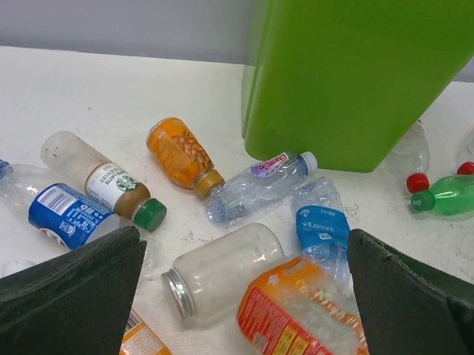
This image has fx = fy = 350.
Distance from the fingertips to the crushed orange bottle near <182, 156>: 32 cm.
To grasp the white cap near <310, 160>, the jaws have to slide right.
